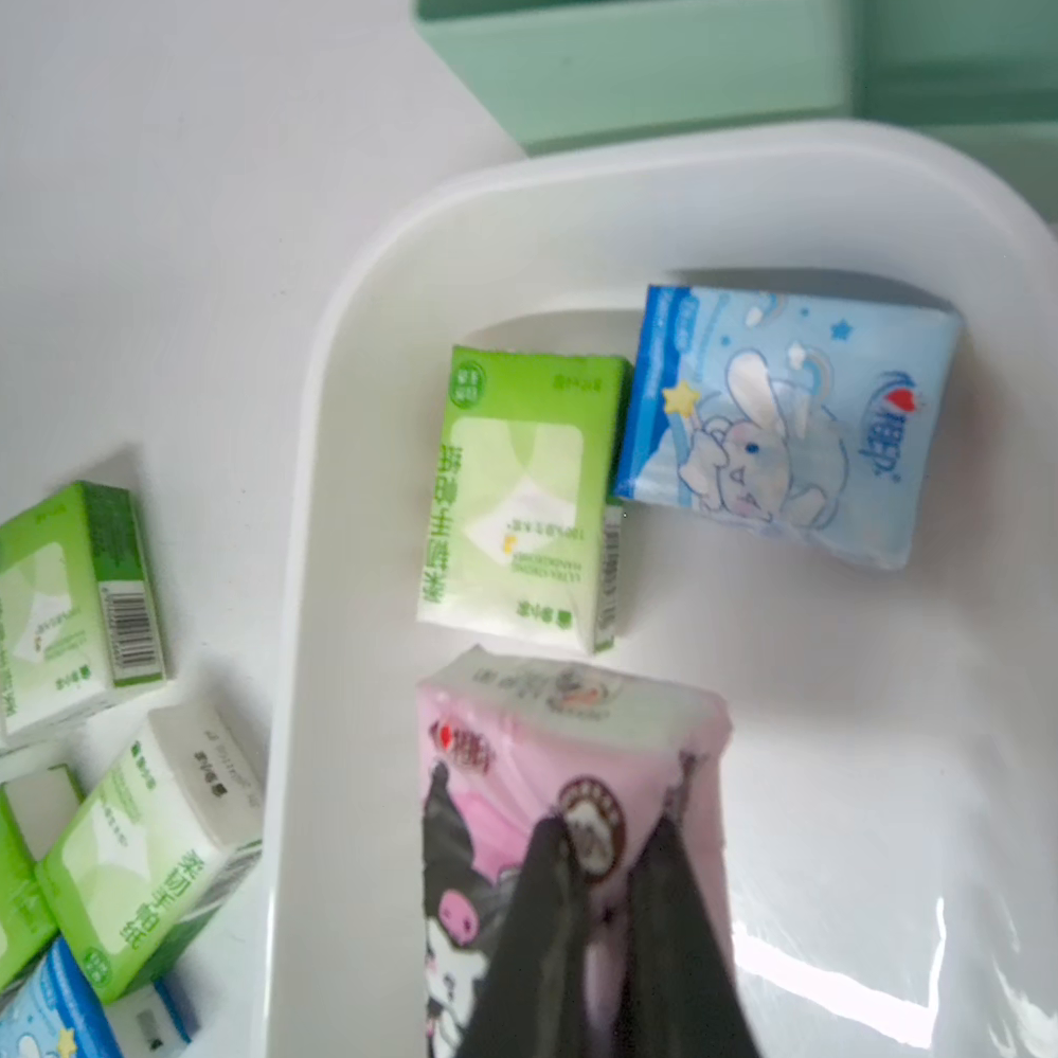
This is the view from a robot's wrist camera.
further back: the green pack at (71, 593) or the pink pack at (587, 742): The green pack.
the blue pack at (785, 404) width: 0.068 m.
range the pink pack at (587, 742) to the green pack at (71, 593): 0.236 m.
